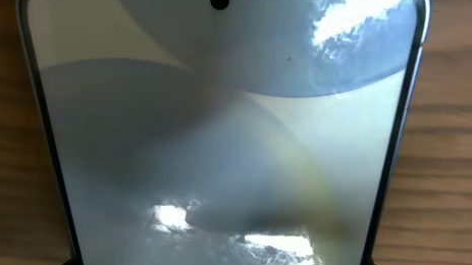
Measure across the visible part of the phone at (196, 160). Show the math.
Real span ~ 7.5 cm
Opposite edges: (52, 160), (392, 161)
Apparent span = sqrt((392 - 52)**2 + (161 - 160)**2) = 340 px
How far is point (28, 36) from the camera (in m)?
0.062
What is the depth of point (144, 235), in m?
0.079
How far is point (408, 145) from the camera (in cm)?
8.4
